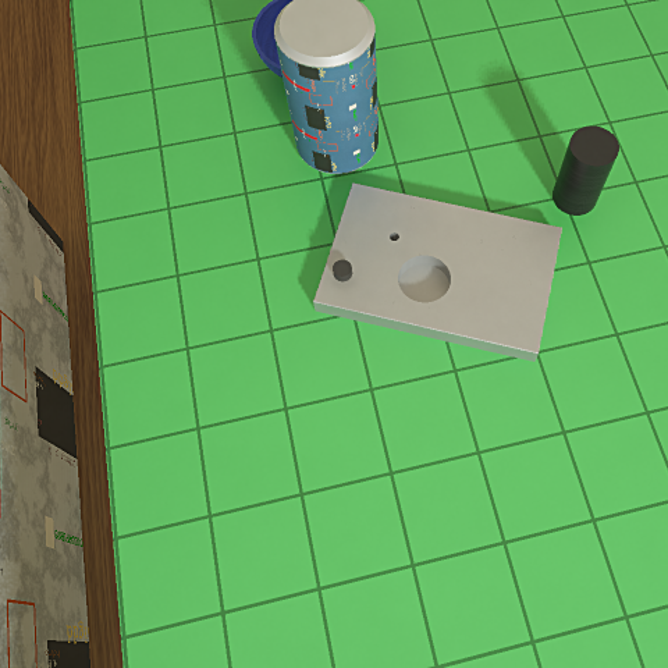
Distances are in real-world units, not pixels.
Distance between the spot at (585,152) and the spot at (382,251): 0.158 meters
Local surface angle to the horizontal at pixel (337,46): 1 deg
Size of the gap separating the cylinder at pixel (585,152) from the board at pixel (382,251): 0.024 meters
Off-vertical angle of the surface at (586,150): 90 deg
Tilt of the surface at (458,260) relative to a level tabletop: 0 deg
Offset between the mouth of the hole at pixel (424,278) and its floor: 0.013 meters
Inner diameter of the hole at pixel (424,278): 0.038 meters
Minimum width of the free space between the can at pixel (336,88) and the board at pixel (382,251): 0.018 meters
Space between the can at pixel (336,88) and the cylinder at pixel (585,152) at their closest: 0.142 meters
